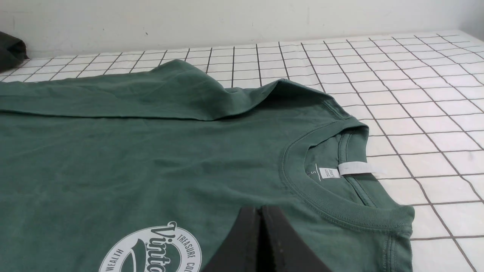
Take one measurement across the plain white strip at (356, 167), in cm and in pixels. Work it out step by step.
True size ≈ 3.8 cm
Edges: (338, 169), (373, 166)
Size in pixels = √((373 - 338)² + (169 - 166)²) = 35 px
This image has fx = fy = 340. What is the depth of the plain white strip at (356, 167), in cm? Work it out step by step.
Depth = focal length · true size / size in pixels = 340 · 3.8 / 35 = 36.9 cm
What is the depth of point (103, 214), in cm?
33.4
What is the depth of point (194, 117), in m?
0.48
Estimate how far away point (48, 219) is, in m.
0.33
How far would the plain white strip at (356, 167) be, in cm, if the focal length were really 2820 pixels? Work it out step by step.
Depth = focal length · true size / size in pixels = 2820 · 3.8 / 35 = 306.2 cm
